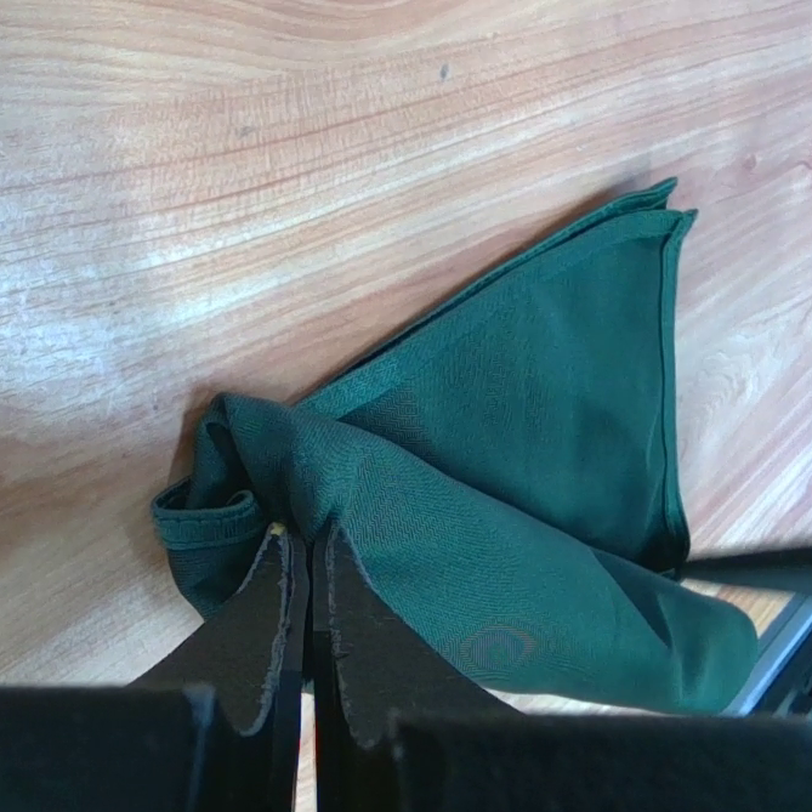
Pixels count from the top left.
Measured from the fingertips, the green cloth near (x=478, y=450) is 73 mm away.
